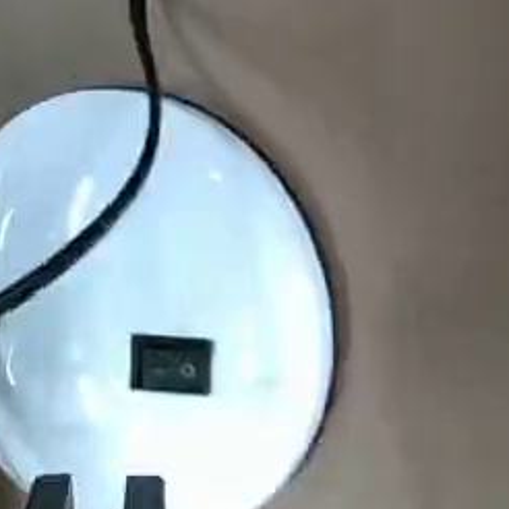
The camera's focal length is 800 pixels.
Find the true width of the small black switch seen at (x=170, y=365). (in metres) approximately 0.016 m
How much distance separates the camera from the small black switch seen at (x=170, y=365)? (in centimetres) approximately 22.4 cm
